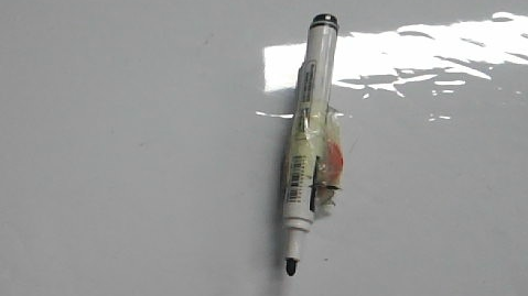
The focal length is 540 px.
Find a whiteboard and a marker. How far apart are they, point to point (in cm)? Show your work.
Whiteboard: pixel (65, 125), depth: about 29.8 cm
Marker: pixel (305, 151), depth: about 26.0 cm
Gap in the image plane: about 12.5 cm
Depth gap = 29.8 - 26.0 = 3.8 cm
Total distance = sqrt(gap in the image plane^2 + depth gap^2) = sqrt(12.5^2 + 3.8^2) = 13.1 cm
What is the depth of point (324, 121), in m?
0.269
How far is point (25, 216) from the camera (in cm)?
28.2
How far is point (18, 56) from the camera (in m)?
0.313
